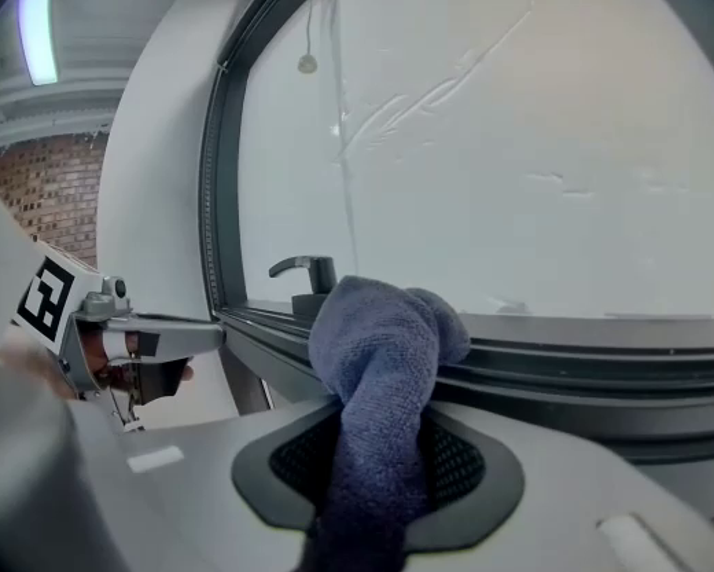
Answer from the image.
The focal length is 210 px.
Q: Quick sanity check: the point at (x=302, y=413) more than 3 centimeters out from the camera? Return a boolean.
A: true
Q: What distance separates the handle at (x=324, y=275) from the cloth at (x=382, y=365)?
A: 13.5 centimeters
Q: Looking at this photo, what's the depth of the handle at (x=324, y=275)?
A: 20.2 centimeters
Q: Depth of the cloth at (x=382, y=365) from the viewer?
A: 8.1 centimeters
Q: Let me know whether the point at (x=360, y=270) is farther from the camera than 10 centimeters. Return a boolean.
A: true
Q: What's the front-to-back distance from the point at (x=326, y=253) to the point at (x=199, y=362), relative to the camera?
A: 23.2 centimeters
Q: Hey, which is nearer the camera, the point at (x=429, y=329) or the point at (x=503, y=198)?
A: the point at (x=429, y=329)
